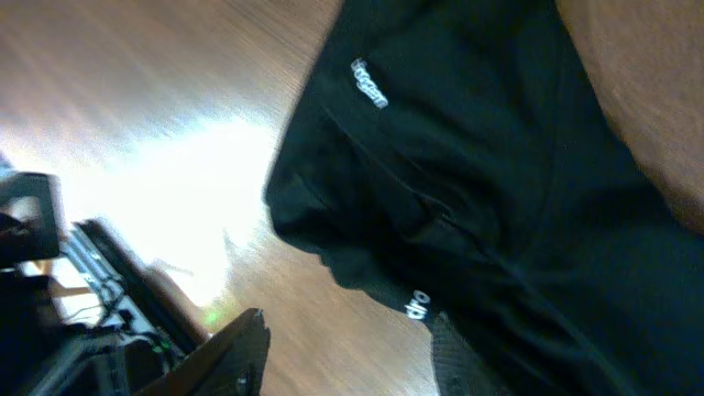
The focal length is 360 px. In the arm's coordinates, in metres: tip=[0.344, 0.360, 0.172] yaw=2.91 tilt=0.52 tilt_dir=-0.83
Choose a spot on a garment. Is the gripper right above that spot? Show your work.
Garment: pixel (463, 191)
Spot straight below the gripper: (452, 218)
Offset right in the image ~ 0.005 m
Offset up in the image ~ 0.018 m
Image right, in the arm's axes = (cos(yaw), sin(yaw)) = (cos(2.91), sin(2.91)) = (-0.973, 0.230)
Image up, in the arm's axes = (-sin(yaw), cos(yaw)) = (-0.230, -0.973)
Move = offset right * image right + offset up * image up = 0.005 * (-0.973, 0.230) + 0.018 * (-0.230, -0.973) = (-0.009, -0.016) m
Target = tip + move = (0.344, 0.360) + (-0.009, -0.016) = (0.335, 0.344) m
Distance to move = sqrt((-0.009)**2 + (-0.016)**2) = 0.018 m
Lined up (within 0.02 m)? 0.018 < 0.02, so yes
